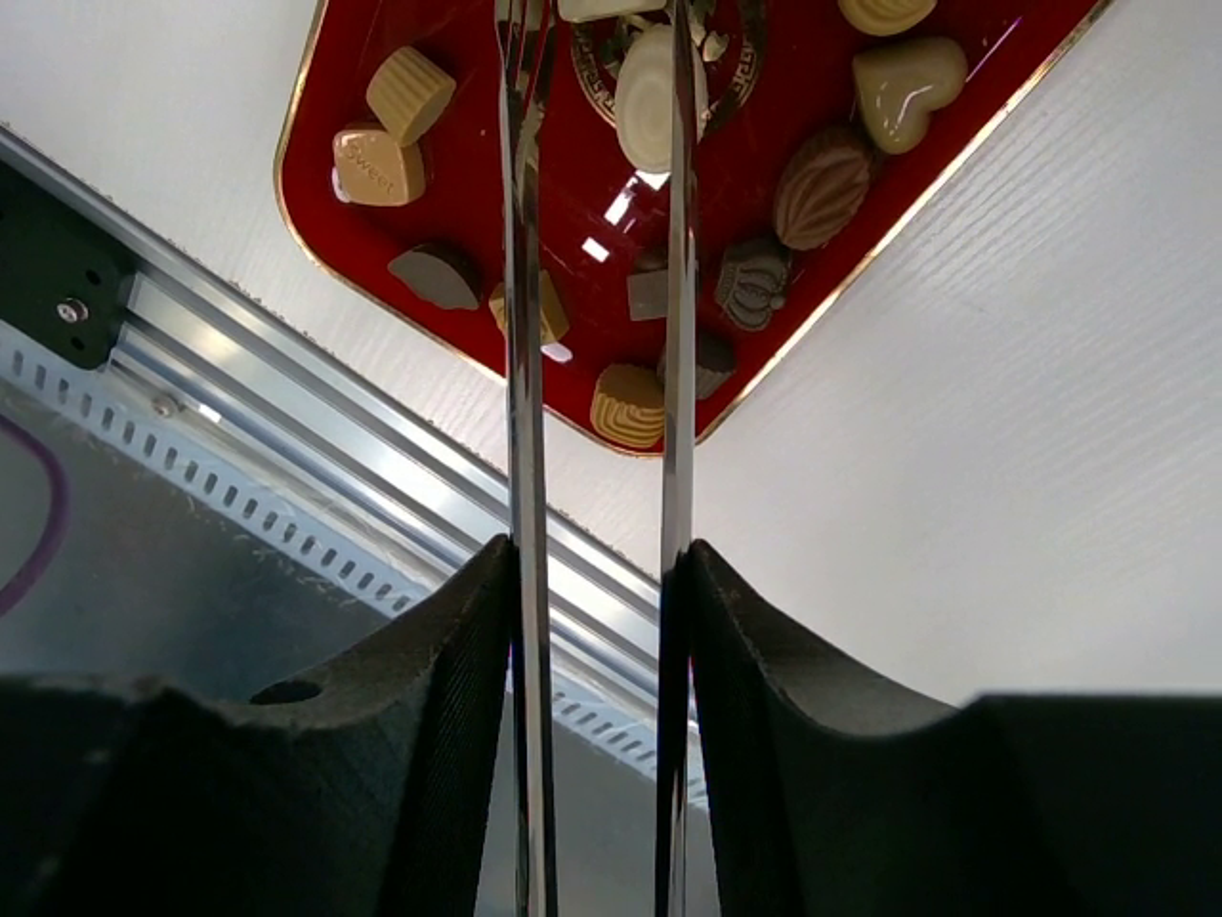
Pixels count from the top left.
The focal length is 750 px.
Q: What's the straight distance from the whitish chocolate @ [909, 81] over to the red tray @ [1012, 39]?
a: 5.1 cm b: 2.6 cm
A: b
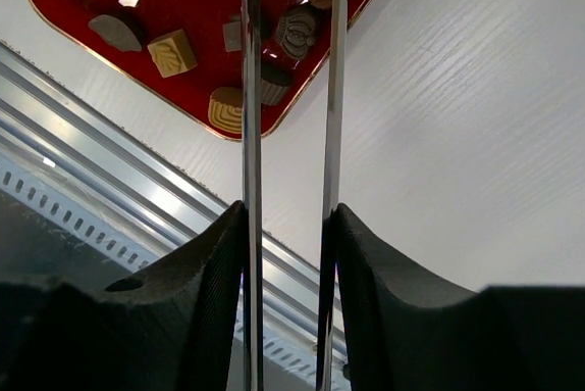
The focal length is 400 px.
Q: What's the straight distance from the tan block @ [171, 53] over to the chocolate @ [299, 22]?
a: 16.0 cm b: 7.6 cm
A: b
